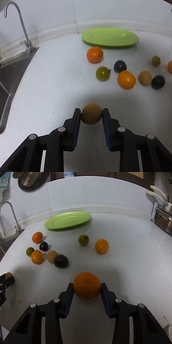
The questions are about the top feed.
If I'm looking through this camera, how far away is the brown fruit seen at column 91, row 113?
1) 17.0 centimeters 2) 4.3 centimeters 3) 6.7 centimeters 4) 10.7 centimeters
4) 10.7 centimeters
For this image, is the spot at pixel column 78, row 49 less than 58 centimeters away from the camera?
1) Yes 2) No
1) Yes
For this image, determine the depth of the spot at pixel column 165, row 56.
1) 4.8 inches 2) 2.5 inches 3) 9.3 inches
3) 9.3 inches
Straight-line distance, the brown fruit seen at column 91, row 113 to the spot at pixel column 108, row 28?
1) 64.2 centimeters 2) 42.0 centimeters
2) 42.0 centimeters
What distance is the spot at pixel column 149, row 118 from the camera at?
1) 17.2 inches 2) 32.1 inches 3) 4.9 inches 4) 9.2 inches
3) 4.9 inches
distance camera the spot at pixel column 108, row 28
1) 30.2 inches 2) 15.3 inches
2) 15.3 inches
